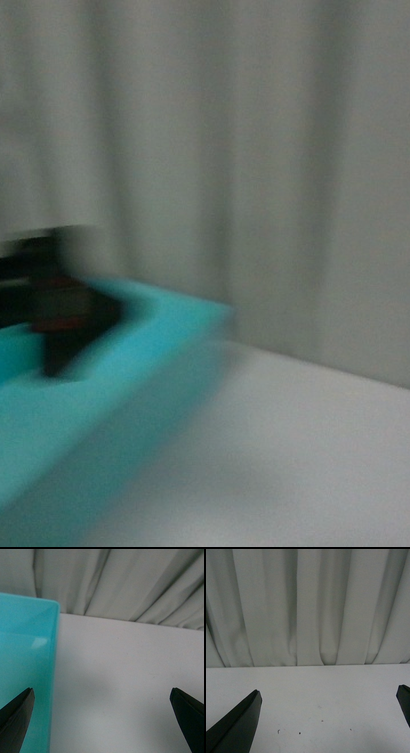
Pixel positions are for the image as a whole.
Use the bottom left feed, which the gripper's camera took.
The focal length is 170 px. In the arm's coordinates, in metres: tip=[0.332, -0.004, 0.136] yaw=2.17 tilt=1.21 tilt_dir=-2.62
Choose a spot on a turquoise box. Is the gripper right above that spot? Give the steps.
Turquoise box: at (0, 655)
Going straight down, the gripper lands at: (58, 752)
Gap right in the picture ≈ -0.137 m
Gap up in the picture ≈ 0.164 m
Picture right, in the arm's axes = (cos(yaw), sin(yaw)) = (cos(2.17), sin(2.17)) = (-0.564, 0.826)
Picture up, in the arm's axes = (-sin(yaw), cos(yaw)) = (-0.826, -0.564)
Move = gap right · picture right + gap up · picture up = -0.137 · (-0.564, 0.826) + 0.164 · (-0.826, -0.564) = (-0.058, -0.206) m
Target = tip + move = (0.332, -0.004) + (-0.058, -0.206) = (0.274, -0.210) m
Distance to move = √((-0.058)² + (-0.206)²) = 0.214 m
Lined up (within 0.02 m)? 0.214 ≥ 0.02, so no
